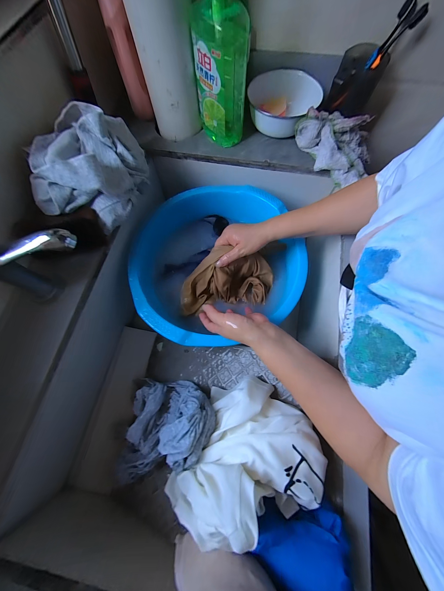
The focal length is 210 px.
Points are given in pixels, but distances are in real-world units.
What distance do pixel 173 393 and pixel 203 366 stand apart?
0.080 meters

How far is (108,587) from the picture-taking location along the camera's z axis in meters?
0.265

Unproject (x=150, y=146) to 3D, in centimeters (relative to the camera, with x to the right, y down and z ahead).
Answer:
(-16.7, -34.9, 48.2)

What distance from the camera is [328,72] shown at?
0.445 metres

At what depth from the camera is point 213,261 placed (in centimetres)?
41.2

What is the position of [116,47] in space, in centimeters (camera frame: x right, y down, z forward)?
(-20.1, -47.2, 39.1)

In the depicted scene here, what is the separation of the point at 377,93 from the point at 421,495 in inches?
29.44

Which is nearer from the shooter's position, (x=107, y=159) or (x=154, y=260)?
(x=107, y=159)

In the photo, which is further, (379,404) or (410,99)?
(410,99)

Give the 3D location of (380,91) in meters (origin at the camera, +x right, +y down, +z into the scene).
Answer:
(0.373, -0.481, 0.486)

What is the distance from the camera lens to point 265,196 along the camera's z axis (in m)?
0.471

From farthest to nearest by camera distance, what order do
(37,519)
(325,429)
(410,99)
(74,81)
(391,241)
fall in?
(410,99)
(74,81)
(37,519)
(325,429)
(391,241)

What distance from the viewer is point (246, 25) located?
0.332 m

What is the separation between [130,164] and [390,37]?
55.1cm

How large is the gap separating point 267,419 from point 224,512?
0.371 ft

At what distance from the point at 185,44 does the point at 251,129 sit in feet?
0.669

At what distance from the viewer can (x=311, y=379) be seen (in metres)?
0.269

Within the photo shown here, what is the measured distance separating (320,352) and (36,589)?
504mm

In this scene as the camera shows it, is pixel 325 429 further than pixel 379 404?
Yes

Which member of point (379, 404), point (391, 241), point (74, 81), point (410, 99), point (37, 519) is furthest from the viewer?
point (410, 99)

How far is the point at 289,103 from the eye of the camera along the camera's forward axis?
50.7 centimetres

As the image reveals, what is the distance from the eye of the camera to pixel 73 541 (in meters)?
0.315

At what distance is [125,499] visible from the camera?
39.9 centimetres
